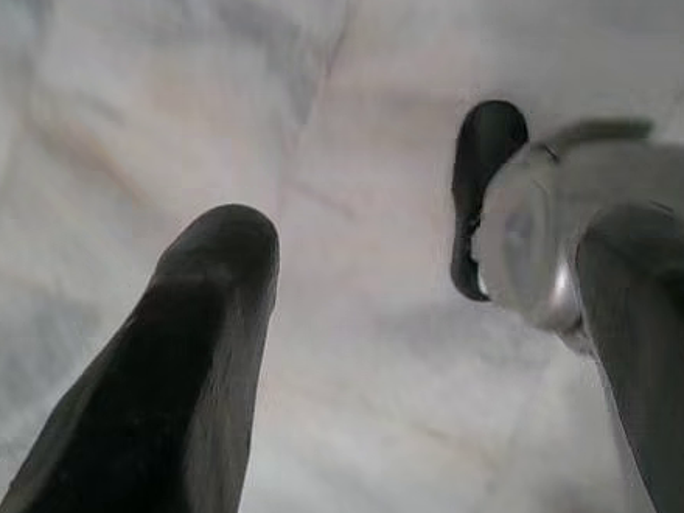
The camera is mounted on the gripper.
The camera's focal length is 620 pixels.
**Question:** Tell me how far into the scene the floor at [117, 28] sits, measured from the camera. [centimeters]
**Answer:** approx. 58.8 cm

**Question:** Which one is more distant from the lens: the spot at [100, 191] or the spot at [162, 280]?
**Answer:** the spot at [100, 191]

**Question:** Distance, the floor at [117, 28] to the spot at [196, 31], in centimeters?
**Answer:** approx. 7.5 cm

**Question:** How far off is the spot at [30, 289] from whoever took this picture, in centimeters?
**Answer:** approx. 66.0 cm

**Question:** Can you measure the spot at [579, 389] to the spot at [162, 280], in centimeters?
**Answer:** approx. 60.6 cm

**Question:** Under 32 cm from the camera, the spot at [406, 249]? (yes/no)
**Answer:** no

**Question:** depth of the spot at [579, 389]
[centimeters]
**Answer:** approx. 61.4 cm

